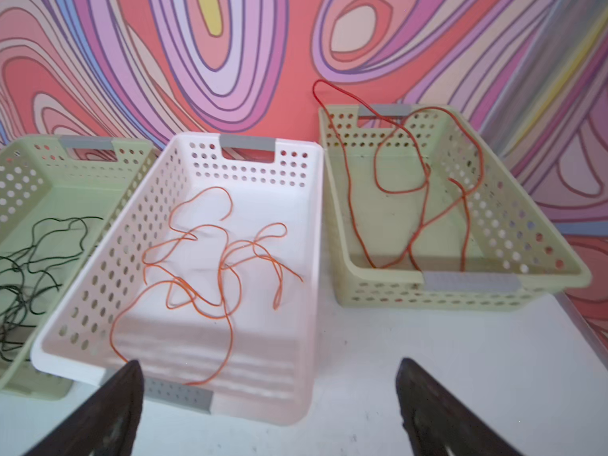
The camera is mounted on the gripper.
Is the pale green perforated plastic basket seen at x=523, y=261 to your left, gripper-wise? No
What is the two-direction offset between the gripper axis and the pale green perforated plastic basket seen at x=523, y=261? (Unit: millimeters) 278 mm to the right, 76 mm down
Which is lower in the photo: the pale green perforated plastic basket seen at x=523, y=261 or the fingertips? The fingertips
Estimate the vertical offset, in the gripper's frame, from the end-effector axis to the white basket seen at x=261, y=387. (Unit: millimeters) 155 mm down
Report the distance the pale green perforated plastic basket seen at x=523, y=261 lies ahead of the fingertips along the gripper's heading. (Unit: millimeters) Roughly 171 mm
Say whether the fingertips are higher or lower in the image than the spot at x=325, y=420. Higher
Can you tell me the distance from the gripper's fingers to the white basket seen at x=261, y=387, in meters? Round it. Roughly 0.18 m
